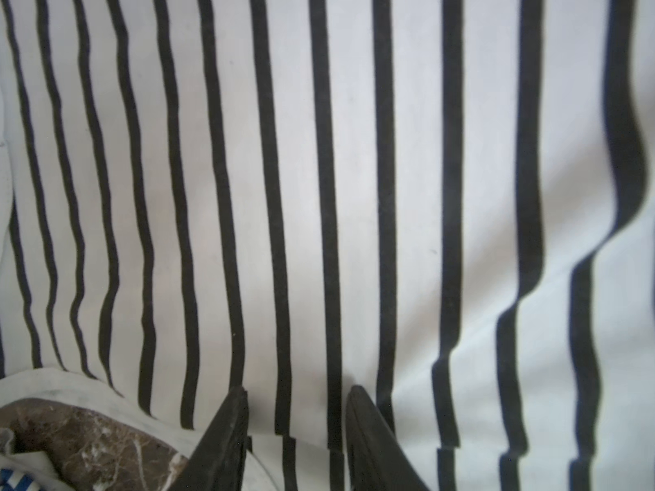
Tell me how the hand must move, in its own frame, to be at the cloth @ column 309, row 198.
0.2in to the right; 2.4in up; 1.0in forward.
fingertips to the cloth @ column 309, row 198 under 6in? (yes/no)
Yes.
